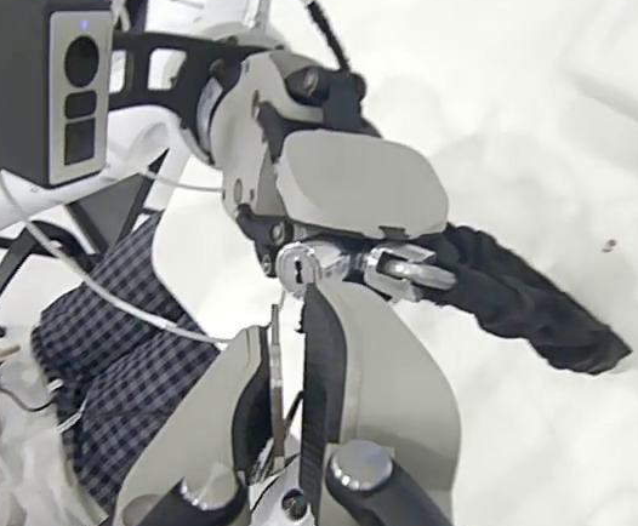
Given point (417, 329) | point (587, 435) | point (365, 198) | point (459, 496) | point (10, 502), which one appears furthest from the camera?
point (10, 502)

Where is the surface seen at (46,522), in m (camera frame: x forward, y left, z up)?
(0.794, 0.403, -0.378)

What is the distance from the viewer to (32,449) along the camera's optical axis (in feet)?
2.612

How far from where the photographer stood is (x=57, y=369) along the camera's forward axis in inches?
34.84

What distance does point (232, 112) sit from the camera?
263 millimetres

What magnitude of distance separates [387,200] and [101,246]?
1173mm

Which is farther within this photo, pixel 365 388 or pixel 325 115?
pixel 325 115

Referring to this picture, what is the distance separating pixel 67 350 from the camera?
0.884 meters

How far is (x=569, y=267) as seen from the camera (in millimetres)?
417

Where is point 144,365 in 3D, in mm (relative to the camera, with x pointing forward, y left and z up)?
(778, 244, -140)

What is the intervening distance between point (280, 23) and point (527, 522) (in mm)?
540

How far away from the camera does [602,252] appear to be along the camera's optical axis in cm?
40.6

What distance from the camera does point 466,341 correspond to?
17.97 inches

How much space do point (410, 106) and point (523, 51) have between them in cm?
10.3

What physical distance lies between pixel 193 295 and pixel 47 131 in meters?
0.485

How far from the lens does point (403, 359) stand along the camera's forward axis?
0.103 meters

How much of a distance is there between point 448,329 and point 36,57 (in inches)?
14.05

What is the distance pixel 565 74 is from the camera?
1.450ft

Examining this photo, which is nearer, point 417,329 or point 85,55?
point 85,55

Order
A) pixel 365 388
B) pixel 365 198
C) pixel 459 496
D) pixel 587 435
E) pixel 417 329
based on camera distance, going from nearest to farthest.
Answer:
pixel 365 388
pixel 365 198
pixel 587 435
pixel 459 496
pixel 417 329

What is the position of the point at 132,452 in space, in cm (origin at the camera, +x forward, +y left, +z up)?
(77.2, 26.3, -26.2)

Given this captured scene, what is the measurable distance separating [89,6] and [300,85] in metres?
0.077

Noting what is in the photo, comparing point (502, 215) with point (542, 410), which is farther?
point (502, 215)
